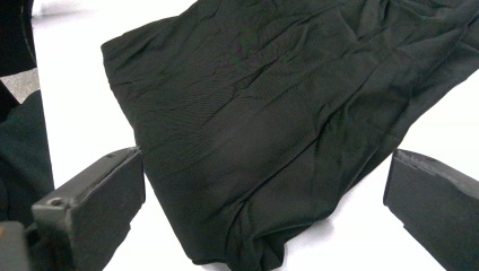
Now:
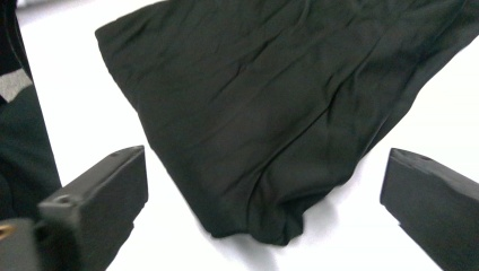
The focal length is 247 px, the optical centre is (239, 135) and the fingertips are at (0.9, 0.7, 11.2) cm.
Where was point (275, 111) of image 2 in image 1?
[264, 139]
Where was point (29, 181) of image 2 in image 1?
[29, 186]
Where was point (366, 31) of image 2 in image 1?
[360, 62]
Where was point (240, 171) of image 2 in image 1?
[223, 199]
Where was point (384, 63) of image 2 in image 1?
[375, 97]
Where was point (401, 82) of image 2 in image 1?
[392, 117]
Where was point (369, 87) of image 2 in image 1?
[359, 120]
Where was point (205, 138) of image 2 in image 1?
[193, 162]
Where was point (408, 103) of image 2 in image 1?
[398, 137]
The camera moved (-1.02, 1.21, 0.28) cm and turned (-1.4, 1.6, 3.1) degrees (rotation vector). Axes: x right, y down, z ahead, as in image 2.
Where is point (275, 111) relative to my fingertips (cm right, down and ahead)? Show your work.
Same point in image 1: (264, 139)
Lens distortion: small
Without the rotation = (264, 139) rotated by (1.4, -1.6, -3.1) degrees = (257, 132)
Parallax in y = 132 - 111 = 21 px
Pixels from centre = 132 - 135 = -3 px
Depth = (focal length * move down - pixels from centre * move ahead) / parallax = (247 * 1.21 - (-3) * 0.28) / 21 = (298.87 - (-0.84)) / 21 = 299.71 / 21 = 14.3 cm
Right of the camera = (x - centre x) * depth / focal length = (275 - 239) * 14.3 / 247 = 2.1 cm
Down from the camera = (y - centre y) * depth / focal length = (111 - 135) * 14.3 / 247 = -1.4 cm
From the fingertips = (right, down, depth) - fingertips = (2.1, -1.4, 14.3) - (0.9, 0.7, 11.2) = (1.2, -2.1, 3.1) cm
Is that point where the fingertips would close? no
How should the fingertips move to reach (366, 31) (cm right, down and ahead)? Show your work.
Same point in image 1: (360, 62)
Lens distortion: small, but the shift is too small to rely on once the turn is undone
Estimated depth ~ 15.6 cm
Right of the camera ~ 8.2 cm
Down from the camera ~ -6.7 cm
From the fingertips = (right, down, depth) - fingertips = (8.2, -6.7, 15.6) - (0.9, 0.7, 11.2) = (7.3, -7.4, 4.4) cm
Is that point where the fingertips would close? no
